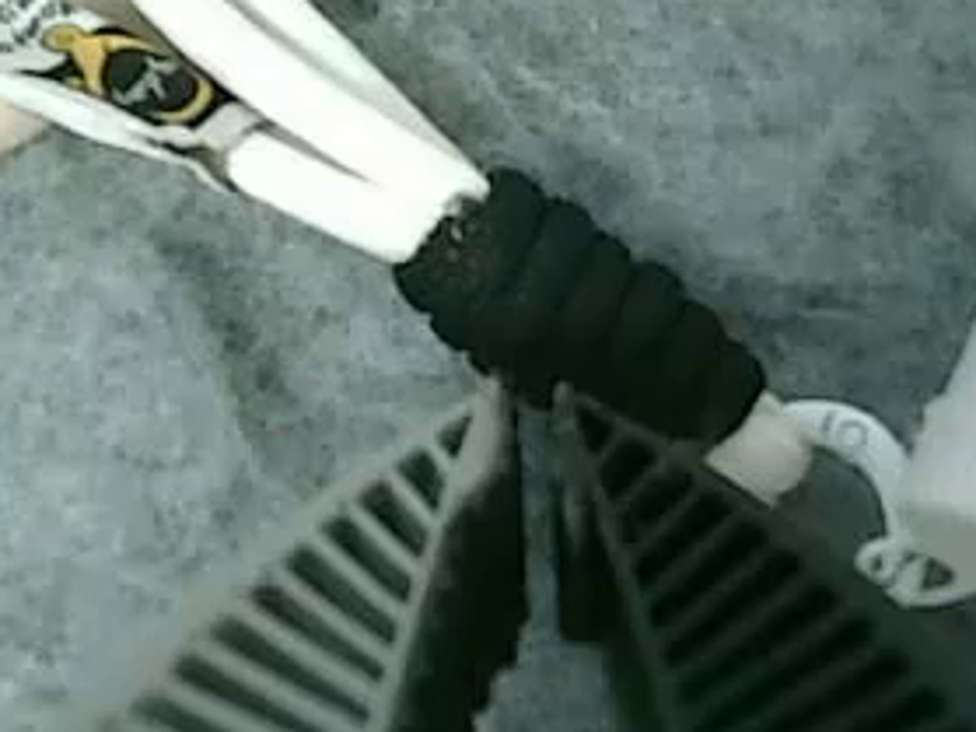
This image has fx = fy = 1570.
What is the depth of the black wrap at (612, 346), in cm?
15.2
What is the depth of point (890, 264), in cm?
17.8
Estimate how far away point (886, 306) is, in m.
0.18
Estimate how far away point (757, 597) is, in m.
0.11
